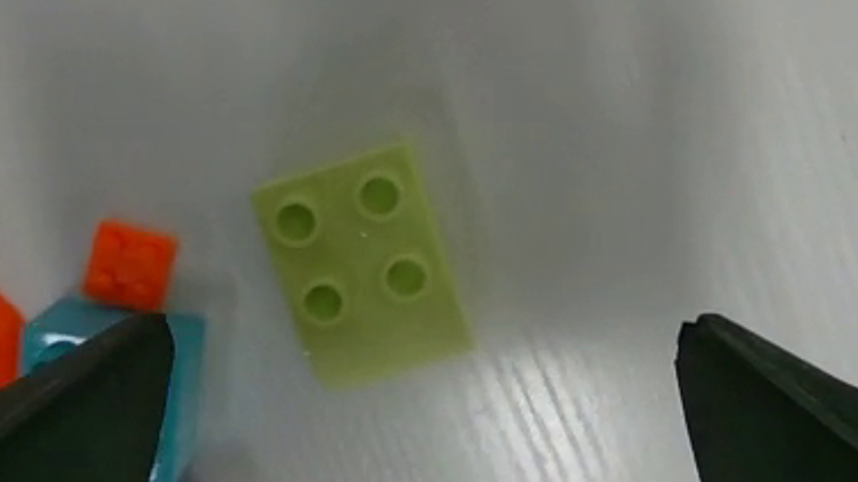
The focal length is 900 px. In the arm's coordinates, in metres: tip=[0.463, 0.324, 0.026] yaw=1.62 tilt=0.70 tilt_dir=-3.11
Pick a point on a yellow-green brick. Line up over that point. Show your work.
Yellow-green brick: at (358, 253)
Where the gripper would land: (419, 304)
Error right in the image ≈ -0.011 m
Error up in the image ≈ 0.011 m
Image right, in the arm's axes = (cos(yaw), sin(yaw)) = (cos(1.62), sin(1.62)) = (-0.049, 0.999)
Image up, in the arm's axes = (-sin(yaw), cos(yaw)) = (-0.999, -0.049)
Move = error right · image right + error up · image up = -0.011 · (-0.049, 0.999) + 0.011 · (-0.999, -0.049) = (-0.010, -0.012) m
Goal = tip + move = (0.463, 0.324) + (-0.010, -0.012) = (0.453, 0.312) m
Length of the move = √((-0.010)² + (-0.012)²) = 0.016 m
Lined up already (within 0.02 m)? 0.016 < 0.02, so yes
